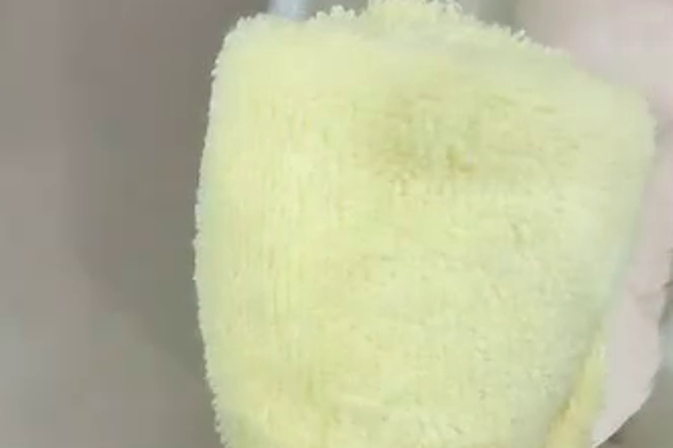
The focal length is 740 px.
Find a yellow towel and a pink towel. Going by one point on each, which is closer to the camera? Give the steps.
Yellow towel: pixel (414, 329), depth ≈ 10.0 cm
Pink towel: pixel (639, 37), depth ≈ 23.0 cm
Comparison: 10.0 < 23.0
Answer: yellow towel
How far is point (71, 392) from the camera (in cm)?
34.0
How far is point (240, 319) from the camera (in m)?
0.107
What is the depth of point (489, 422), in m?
0.102
